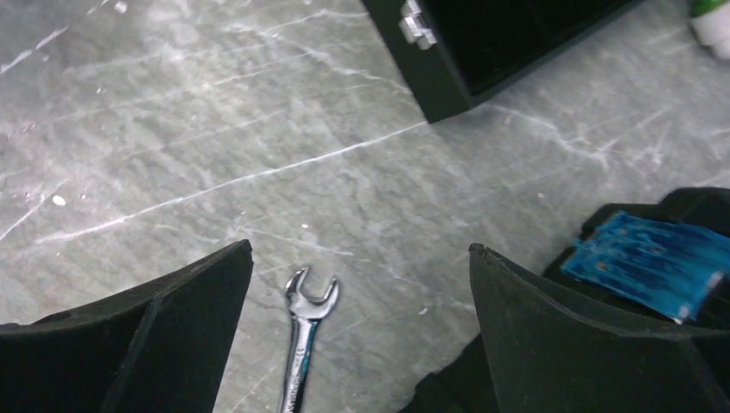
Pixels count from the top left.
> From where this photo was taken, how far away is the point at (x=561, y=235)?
roughly 35.8 cm
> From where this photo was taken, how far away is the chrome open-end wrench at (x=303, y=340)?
roughly 30.3 cm
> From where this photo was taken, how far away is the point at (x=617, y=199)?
roughly 37.1 cm
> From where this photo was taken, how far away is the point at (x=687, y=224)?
roughly 24.3 cm
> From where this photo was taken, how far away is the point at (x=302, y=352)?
roughly 30.4 cm
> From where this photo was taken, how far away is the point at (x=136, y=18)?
roughly 26.3 cm
